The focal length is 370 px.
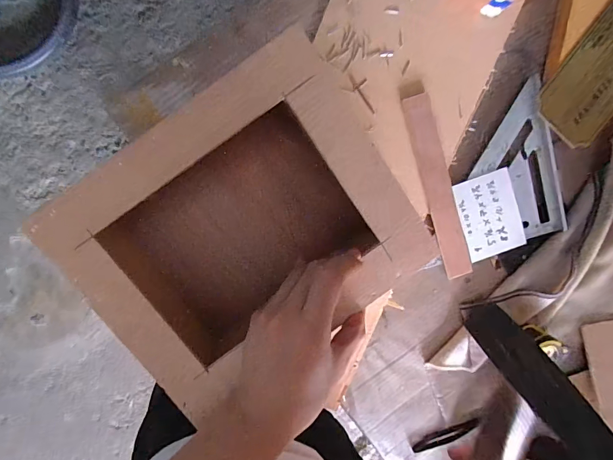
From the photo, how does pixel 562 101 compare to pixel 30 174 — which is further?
pixel 30 174

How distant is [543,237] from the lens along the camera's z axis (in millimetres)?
463

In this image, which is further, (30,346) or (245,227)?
(30,346)

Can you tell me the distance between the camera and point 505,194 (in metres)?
0.452

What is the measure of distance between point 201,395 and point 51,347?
1.115 metres

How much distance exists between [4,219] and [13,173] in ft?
0.476

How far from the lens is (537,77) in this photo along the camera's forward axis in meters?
0.437

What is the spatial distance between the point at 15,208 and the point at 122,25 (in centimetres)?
63.6

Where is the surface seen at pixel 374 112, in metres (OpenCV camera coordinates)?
(0.074, -0.130, 0.416)

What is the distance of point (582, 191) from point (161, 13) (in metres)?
1.127

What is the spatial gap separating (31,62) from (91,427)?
113.1cm

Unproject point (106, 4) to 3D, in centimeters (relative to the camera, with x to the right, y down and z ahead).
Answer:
(-57.6, -64.9, 103.2)

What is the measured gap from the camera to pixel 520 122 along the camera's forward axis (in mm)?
443

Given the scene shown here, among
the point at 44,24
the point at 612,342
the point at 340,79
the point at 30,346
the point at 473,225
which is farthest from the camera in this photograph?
the point at 30,346

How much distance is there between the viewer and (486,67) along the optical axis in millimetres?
432

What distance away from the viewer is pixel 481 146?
17.57 inches

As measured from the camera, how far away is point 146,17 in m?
1.064

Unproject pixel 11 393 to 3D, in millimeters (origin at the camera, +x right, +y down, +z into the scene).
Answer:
(-945, 522, 1126)

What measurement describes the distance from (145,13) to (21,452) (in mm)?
1439

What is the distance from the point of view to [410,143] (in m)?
0.428

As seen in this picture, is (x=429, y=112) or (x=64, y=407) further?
(x=64, y=407)

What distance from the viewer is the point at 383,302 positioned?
1.484 feet

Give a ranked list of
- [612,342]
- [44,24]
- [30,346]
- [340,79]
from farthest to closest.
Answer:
1. [30,346]
2. [44,24]
3. [612,342]
4. [340,79]
